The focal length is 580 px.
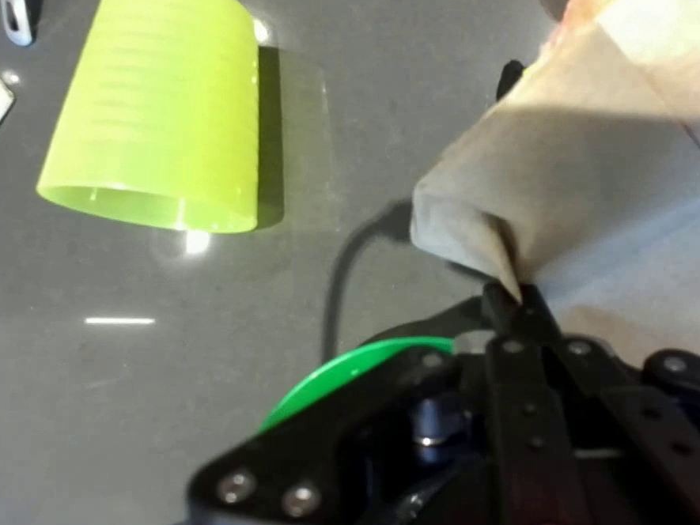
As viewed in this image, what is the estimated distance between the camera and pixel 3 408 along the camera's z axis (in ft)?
1.071

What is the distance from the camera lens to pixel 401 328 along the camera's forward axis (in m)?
0.231

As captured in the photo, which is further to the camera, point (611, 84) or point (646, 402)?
point (611, 84)

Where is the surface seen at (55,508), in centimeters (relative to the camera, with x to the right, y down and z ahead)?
(-14.6, 12.3, 30.8)

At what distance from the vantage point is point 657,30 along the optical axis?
0.141m

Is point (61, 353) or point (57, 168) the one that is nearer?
point (57, 168)

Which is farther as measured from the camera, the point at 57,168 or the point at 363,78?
the point at 363,78

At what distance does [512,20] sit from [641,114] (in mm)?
92

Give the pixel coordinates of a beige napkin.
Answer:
(664, 209)

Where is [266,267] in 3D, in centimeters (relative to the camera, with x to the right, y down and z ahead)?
(-3.6, 0.2, 26.0)

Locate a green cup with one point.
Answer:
(346, 376)

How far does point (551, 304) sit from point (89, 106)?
0.166 m

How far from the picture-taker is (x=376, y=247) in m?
0.238

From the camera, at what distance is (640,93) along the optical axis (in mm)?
143

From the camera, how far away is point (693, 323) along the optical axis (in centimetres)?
17.0

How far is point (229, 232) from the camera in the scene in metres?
0.263

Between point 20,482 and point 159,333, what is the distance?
0.119 m

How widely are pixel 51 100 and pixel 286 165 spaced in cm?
14.5

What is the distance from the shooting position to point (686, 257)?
166mm
